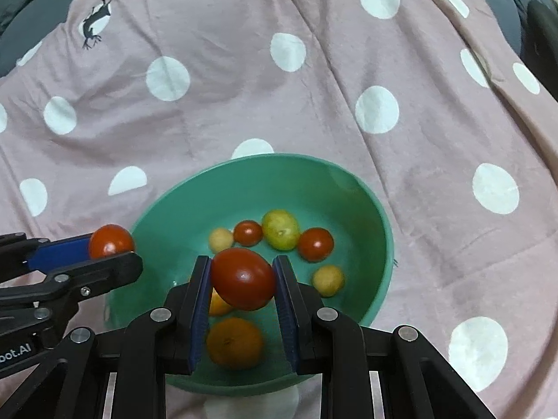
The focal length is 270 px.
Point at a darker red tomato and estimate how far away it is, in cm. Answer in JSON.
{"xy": [243, 278], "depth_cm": 10.7}
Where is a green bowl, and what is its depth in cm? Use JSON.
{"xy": [372, 200], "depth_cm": 17.4}
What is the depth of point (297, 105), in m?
0.41
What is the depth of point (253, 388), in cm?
10.4
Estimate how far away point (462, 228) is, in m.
0.21
